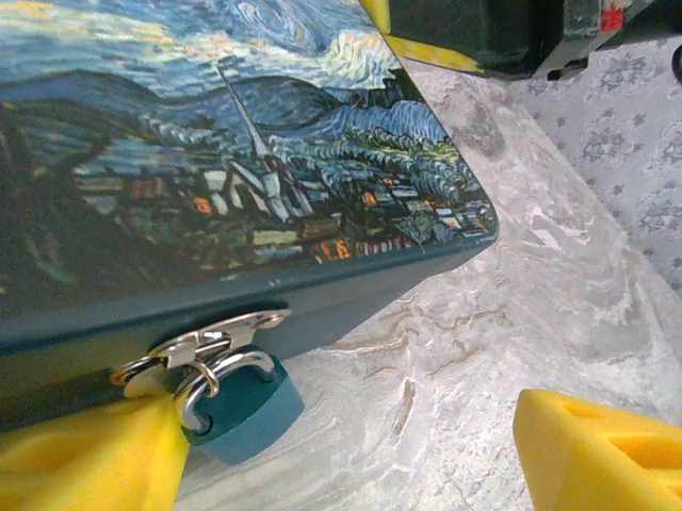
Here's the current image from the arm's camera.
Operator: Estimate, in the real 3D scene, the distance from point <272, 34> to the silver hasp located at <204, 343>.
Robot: around 2.8 inches
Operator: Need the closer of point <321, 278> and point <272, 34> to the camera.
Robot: point <321, 278>
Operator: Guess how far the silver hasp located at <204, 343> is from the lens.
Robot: around 2.7 inches
